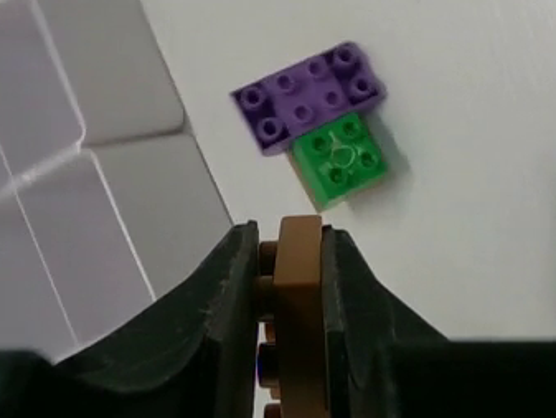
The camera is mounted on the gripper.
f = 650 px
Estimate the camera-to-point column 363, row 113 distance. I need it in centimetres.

29.9 centimetres.

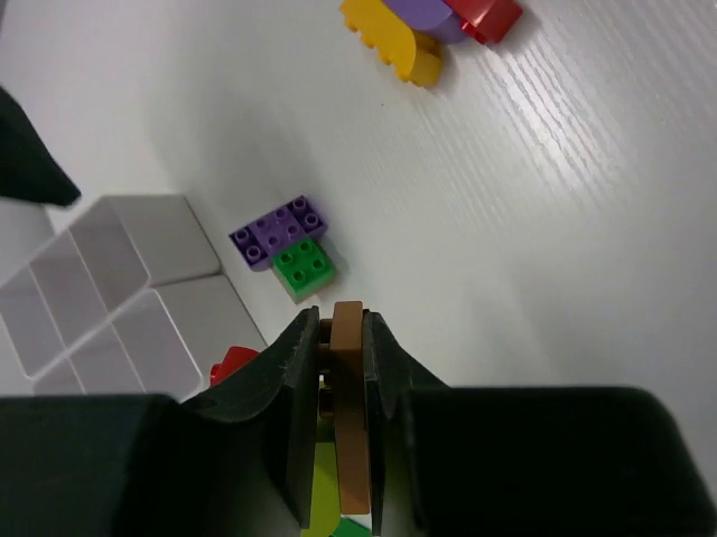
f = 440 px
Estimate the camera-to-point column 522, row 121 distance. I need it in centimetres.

23.1 centimetres.

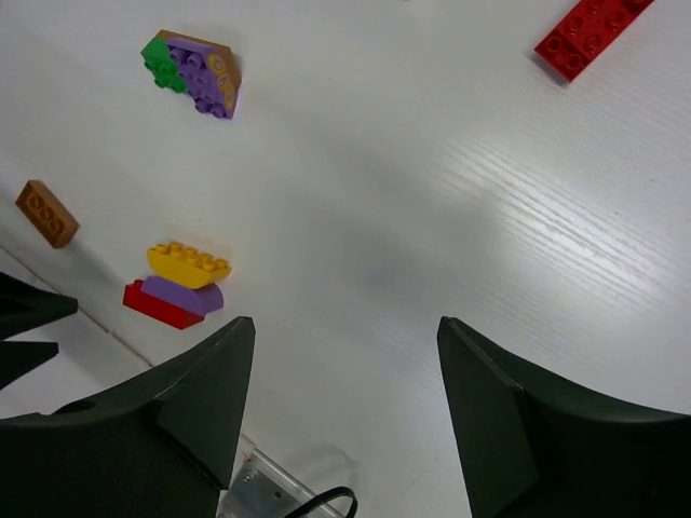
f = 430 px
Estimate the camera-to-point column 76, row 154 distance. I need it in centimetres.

39.6 centimetres.

